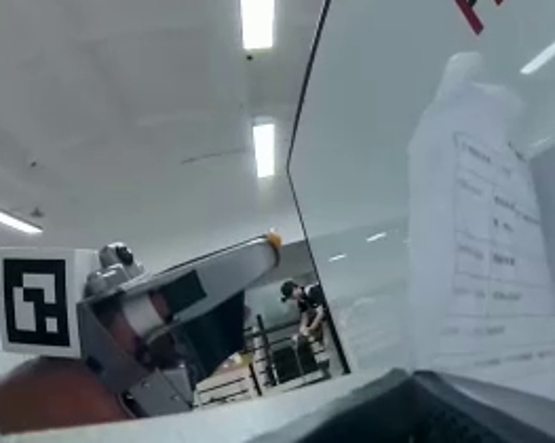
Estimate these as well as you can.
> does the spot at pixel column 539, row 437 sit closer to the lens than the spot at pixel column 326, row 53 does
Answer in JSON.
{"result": true}
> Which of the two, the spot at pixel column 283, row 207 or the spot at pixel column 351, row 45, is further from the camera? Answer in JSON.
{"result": "spot at pixel column 283, row 207"}
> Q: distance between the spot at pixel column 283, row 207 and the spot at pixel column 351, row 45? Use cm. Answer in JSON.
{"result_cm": 490.2}
